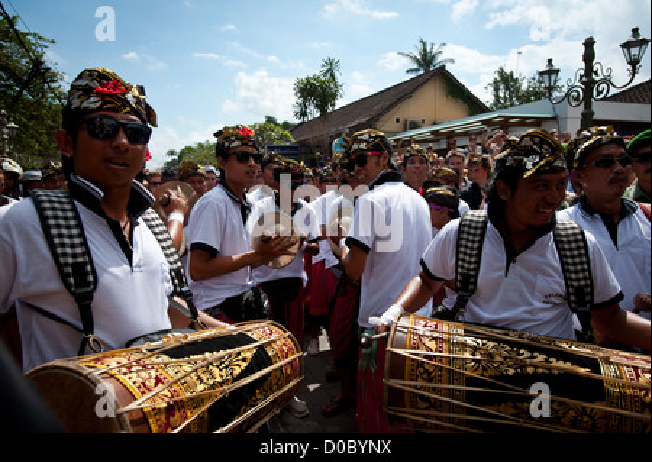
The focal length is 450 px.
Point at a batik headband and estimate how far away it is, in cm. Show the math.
Location: (109, 94)
Endpoints: (71, 84), (155, 112)
Apparent span = √((155 − 71)² + (112 − 84)²) = 89 px
Actual span ≈ 19.6 cm
Depth = focal length × actual span / apparent span = 450 × 19.6 / 89 = 99.1 cm
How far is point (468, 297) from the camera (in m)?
1.098
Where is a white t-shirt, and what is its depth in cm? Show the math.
Location: (519, 283)
Endpoints: (422, 259), (615, 300)
Apparent span = √((615 − 422)² + (300 − 259)²) = 197 px
Actual span ≈ 46.8 cm
Depth = focal length × actual span / apparent span = 450 × 46.8 / 197 = 106.9 cm
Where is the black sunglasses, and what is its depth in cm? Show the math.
Location: (113, 126)
Endpoints: (83, 120), (151, 133)
Apparent span = √((151 − 83)² + (133 − 120)²) = 69 px
Actual span ≈ 15.1 cm
Depth = focal length × actual span / apparent span = 450 × 15.1 / 69 = 98.5 cm
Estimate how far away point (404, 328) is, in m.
0.964
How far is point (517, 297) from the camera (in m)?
1.056
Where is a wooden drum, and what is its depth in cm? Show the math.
Location: (178, 383)
Endpoints: (45, 397), (303, 368)
Apparent span = √((303 − 45)² + (397 − 368)²) = 260 px
Actual span ≈ 48.7 cm
Depth = focal length × actual span / apparent span = 450 × 48.7 / 260 = 84.3 cm
